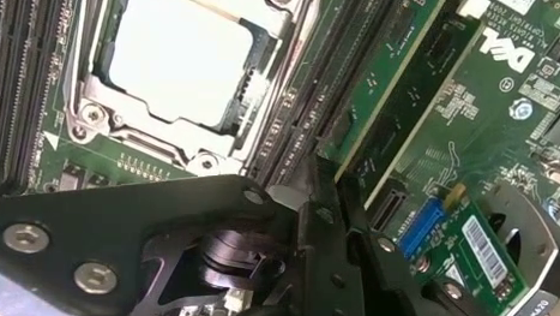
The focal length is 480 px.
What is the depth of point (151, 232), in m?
0.089
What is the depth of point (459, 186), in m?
0.185
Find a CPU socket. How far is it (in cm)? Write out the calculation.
Pixel: (193, 24)
Edge pixels: (75, 32), (295, 63)
Size in pixels = sqrt((295 - 75)^2 + (63 - 32)^2) = 222 px
Actual size ≈ 7.8 cm
Distance = focal length * actual size / size in pixels = 480 * 7.8 / 222 = 16.9 cm
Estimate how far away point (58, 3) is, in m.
0.163
